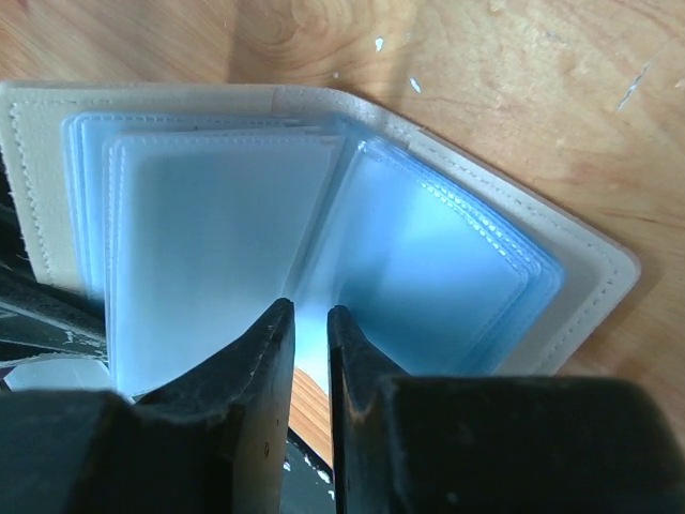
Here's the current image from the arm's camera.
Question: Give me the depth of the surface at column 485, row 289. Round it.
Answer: 11 cm

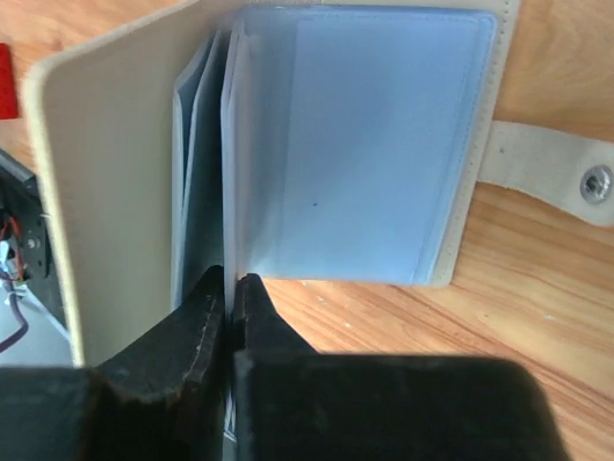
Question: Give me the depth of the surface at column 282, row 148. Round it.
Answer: 14 cm

